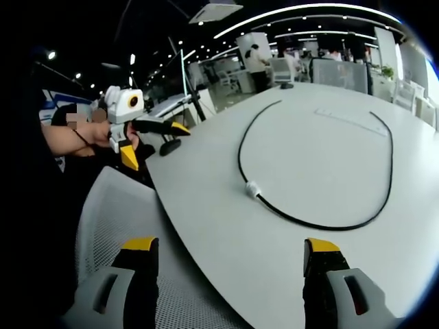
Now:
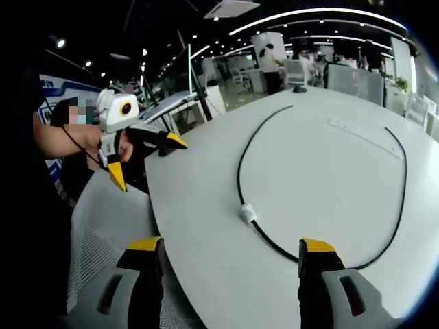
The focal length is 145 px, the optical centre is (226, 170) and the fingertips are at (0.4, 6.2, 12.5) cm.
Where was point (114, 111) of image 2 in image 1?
[123, 104]
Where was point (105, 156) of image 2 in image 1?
[117, 142]
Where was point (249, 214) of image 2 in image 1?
[254, 189]
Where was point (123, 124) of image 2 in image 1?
[131, 116]
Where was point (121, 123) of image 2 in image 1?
[128, 115]
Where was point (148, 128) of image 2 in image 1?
[153, 119]
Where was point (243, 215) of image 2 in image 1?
[249, 191]
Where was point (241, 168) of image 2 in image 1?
[241, 154]
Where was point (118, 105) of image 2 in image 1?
[126, 99]
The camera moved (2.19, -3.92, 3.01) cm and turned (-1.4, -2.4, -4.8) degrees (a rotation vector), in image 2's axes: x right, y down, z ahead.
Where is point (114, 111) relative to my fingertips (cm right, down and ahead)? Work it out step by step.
Same point in image 1: (123, 104)
Lens distortion: too large to triangulate
Depth ≈ 17.6 cm
Right of the camera ≈ -18.7 cm
Down from the camera ≈ -10.0 cm
From the fingertips = (right, down, depth) - fingertips = (-18.7, -10.0, 17.6) - (0.4, 6.2, 12.5) = (-19.1, -16.2, 5.1) cm
Between the fingers? no
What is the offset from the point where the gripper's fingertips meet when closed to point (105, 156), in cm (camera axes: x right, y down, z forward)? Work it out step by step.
Same point in image 1: (117, 142)
Lens distortion: too large to triangulate
Depth ≈ 16.8 cm
Right of the camera ≈ -18.7 cm
Down from the camera ≈ -2.2 cm
From the fingertips = (right, down, depth) - fingertips = (-18.7, -2.2, 16.8) - (0.4, 6.2, 12.5) = (-19.1, -8.4, 4.3) cm
Between the fingers? no
